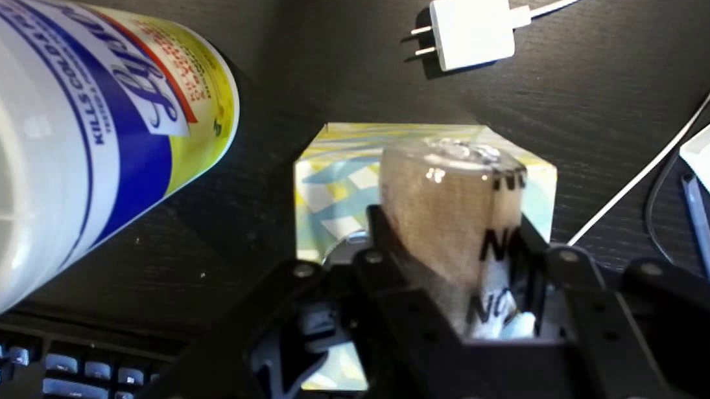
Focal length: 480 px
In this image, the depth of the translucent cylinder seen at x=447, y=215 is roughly 15 centimetres.
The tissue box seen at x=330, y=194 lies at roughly 20 centimetres from the camera.
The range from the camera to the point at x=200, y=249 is 35 centimetres.
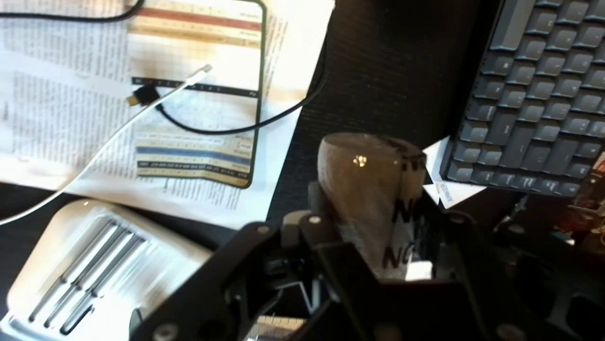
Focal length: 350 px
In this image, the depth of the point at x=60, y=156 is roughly 29 centimetres.
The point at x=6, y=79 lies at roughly 26 centimetres from the camera.
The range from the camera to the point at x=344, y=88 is 29 centimetres.
